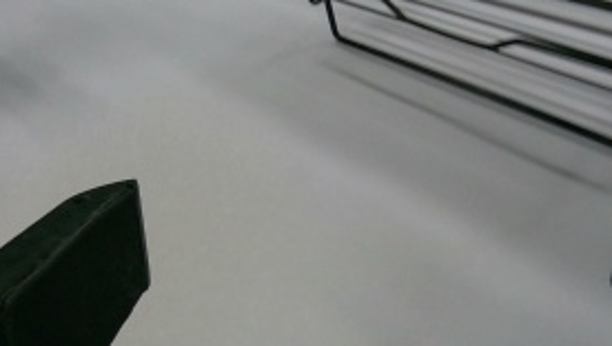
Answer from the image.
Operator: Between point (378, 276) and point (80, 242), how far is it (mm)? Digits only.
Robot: 148
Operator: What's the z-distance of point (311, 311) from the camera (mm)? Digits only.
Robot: 201
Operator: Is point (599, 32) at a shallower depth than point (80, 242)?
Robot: no
